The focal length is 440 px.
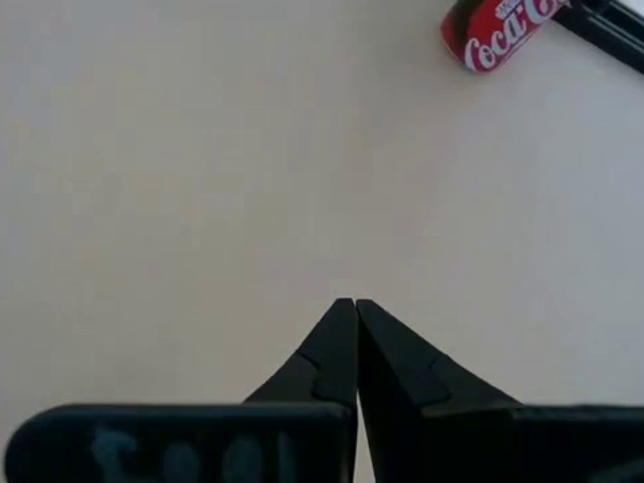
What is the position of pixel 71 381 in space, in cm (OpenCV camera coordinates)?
(-11.1, 6.2, 18.8)

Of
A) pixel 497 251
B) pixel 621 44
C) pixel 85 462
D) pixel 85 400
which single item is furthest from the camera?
pixel 621 44

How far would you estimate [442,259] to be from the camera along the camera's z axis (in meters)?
0.29

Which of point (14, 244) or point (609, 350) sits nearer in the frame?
point (14, 244)

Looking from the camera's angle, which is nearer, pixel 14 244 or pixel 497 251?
pixel 14 244

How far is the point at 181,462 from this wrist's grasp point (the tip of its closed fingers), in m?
0.08

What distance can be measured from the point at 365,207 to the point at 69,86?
0.19 metres

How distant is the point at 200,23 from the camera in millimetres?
292

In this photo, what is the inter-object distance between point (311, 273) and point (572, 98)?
1.127 feet

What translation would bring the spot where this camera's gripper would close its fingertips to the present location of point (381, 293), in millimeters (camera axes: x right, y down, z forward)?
(28, 12, 155)

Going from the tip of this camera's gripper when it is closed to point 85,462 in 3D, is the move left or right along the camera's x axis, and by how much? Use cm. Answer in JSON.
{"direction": "left", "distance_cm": 2.7}

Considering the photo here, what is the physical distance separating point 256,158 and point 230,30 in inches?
4.10

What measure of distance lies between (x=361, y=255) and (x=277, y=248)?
0.05 meters

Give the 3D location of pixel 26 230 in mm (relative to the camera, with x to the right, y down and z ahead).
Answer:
(-143, -6, 204)

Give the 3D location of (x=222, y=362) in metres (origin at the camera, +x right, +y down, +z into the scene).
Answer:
(-0.050, 0.061, 0.215)

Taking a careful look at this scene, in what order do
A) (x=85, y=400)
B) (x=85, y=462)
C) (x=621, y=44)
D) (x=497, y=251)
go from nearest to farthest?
(x=85, y=462) → (x=85, y=400) → (x=497, y=251) → (x=621, y=44)

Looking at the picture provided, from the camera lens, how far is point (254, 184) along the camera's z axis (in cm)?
26.0

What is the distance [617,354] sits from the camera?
0.32 meters

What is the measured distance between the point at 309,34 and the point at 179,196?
0.566ft

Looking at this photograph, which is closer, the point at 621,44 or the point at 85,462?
the point at 85,462

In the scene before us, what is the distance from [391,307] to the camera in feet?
0.86

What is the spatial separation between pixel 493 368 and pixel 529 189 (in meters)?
0.15

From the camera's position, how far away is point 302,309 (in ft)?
0.79

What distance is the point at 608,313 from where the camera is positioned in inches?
13.01

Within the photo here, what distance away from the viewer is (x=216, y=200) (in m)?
0.25

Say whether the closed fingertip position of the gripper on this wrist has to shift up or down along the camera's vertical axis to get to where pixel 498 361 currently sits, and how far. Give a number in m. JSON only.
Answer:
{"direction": "down", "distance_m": 0.057}

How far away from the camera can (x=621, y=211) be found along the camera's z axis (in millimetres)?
386
